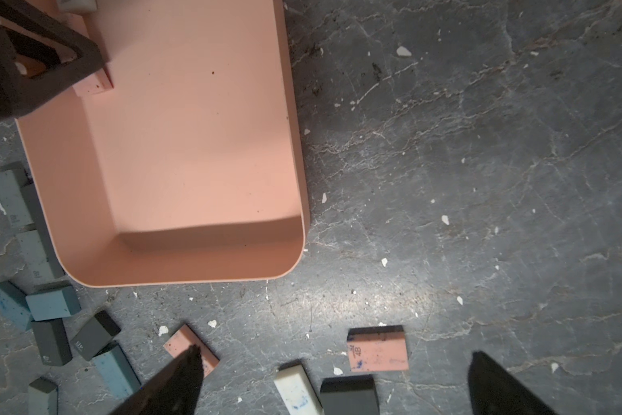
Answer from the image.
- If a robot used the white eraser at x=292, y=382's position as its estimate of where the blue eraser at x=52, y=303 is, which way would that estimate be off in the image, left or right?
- right
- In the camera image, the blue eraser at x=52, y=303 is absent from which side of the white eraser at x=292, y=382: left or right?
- right
